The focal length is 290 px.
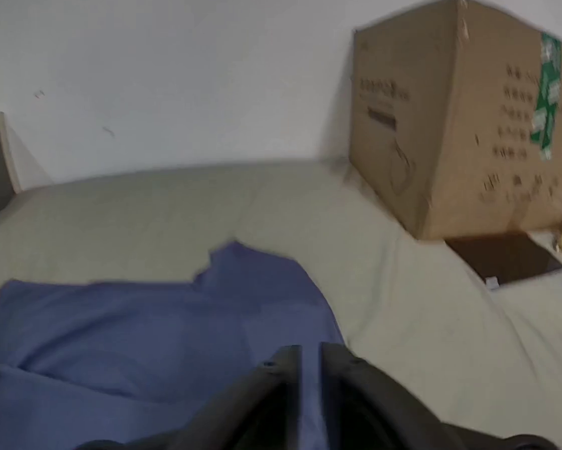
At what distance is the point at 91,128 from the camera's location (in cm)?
92.7

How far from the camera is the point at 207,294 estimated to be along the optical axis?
1.378 ft

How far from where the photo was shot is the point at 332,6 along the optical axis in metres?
0.784

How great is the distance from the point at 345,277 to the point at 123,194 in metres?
0.713

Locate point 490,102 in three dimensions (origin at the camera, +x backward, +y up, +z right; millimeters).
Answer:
(-391, 225, 375)

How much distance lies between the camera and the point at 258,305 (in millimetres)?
398

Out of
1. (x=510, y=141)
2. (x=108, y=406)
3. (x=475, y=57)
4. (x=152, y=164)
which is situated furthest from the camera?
(x=152, y=164)

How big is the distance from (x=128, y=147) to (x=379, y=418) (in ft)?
3.811

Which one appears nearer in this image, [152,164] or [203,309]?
[203,309]

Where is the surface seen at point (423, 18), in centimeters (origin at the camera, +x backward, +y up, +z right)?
(-42.1, 41.5, 27.1)

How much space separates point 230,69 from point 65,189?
0.760 metres

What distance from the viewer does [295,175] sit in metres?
0.881

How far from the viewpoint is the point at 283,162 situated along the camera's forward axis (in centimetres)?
101.3

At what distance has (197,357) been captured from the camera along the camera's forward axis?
32.5cm

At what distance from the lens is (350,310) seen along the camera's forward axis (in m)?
0.394

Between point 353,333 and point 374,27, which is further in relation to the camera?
point 374,27

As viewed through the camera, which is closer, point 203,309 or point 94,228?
point 203,309

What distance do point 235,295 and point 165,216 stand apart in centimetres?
35.3

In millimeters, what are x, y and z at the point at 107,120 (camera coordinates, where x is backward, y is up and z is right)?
(-922, 389, -669)

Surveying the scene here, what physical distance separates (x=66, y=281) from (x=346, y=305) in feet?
1.698

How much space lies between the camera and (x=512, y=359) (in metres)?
0.275

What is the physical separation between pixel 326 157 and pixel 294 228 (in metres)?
0.540

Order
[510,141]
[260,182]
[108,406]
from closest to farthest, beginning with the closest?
[108,406] → [510,141] → [260,182]
